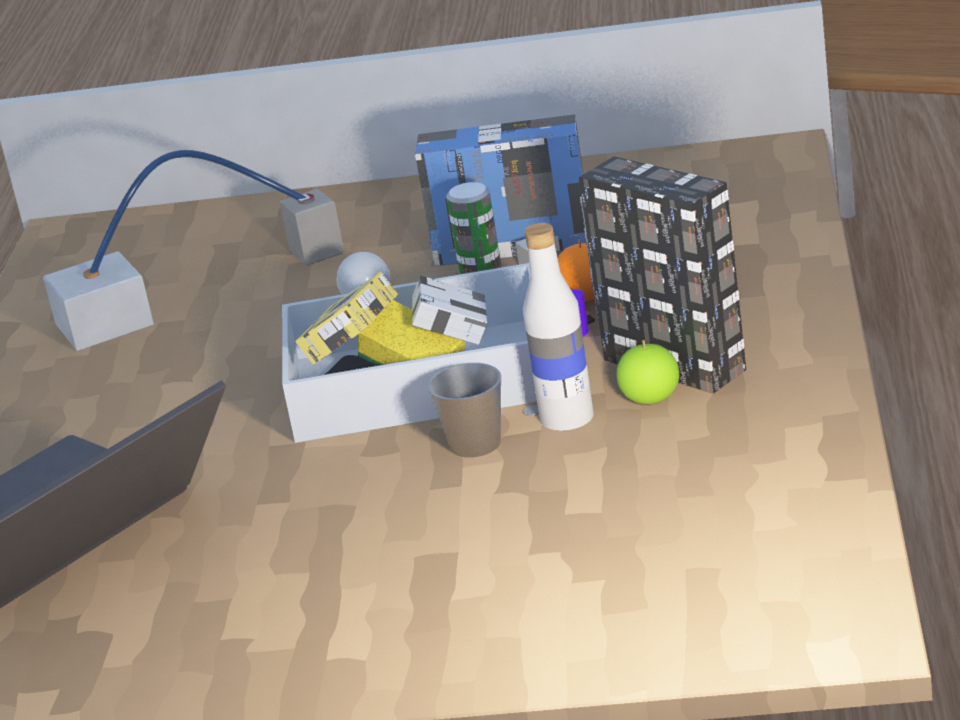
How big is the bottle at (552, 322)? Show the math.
Real size ≈ 23.7 cm
Endpoints: (537, 223), (569, 429)
Apparent size = √((569 - 537)² + (429 - 223)²) = 208 px
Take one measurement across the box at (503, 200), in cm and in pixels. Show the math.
Real size ≈ 16.8 cm
Endpoints: (494, 124), (510, 256)
Apparent size = √((510 - 494)² + (256 - 124)²) = 133 px
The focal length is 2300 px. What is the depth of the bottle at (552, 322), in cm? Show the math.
Depth = focal length · real size / apparent size = 2300 · 23.7 / 208 = 262.1 cm
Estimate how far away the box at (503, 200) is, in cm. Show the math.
Depth = focal length · real size / apparent size = 2300 · 16.8 / 133 = 290.5 cm
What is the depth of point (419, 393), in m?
2.570
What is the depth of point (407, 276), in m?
2.917
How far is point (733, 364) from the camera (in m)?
2.557
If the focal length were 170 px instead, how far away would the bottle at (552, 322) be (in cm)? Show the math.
Depth = focal length · real size / apparent size = 170 · 23.7 / 208 = 19.4 cm
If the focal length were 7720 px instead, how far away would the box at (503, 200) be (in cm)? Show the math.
Depth = focal length · real size / apparent size = 7720 · 16.8 / 133 = 975.2 cm
